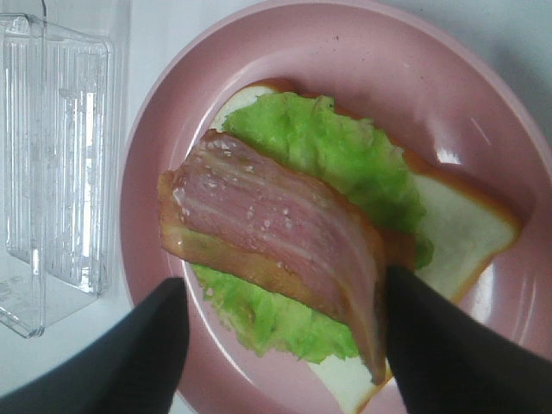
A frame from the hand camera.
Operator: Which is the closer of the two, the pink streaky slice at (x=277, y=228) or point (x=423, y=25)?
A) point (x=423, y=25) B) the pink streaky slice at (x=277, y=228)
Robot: A) point (x=423, y=25)
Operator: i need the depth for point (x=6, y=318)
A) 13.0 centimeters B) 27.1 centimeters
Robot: B) 27.1 centimeters
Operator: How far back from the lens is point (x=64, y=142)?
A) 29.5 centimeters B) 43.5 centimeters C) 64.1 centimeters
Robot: A) 29.5 centimeters
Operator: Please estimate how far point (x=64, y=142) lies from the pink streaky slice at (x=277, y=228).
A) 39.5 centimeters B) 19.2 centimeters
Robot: B) 19.2 centimeters
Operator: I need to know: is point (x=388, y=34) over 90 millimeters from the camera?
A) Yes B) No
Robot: A) Yes
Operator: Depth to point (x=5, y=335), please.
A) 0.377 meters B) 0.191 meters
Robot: A) 0.377 meters
